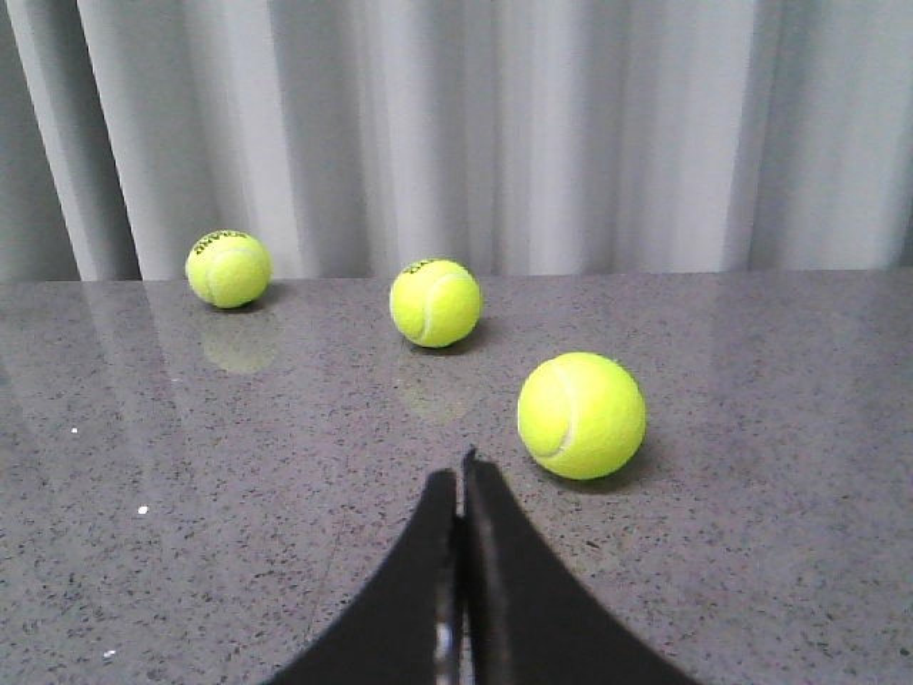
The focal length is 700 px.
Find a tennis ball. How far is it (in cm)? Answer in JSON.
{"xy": [581, 407], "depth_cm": 35.1}
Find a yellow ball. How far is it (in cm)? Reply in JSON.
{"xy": [435, 296], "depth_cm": 50.1}
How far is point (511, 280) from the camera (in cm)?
67.2
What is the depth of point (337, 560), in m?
0.331
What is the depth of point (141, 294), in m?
0.677
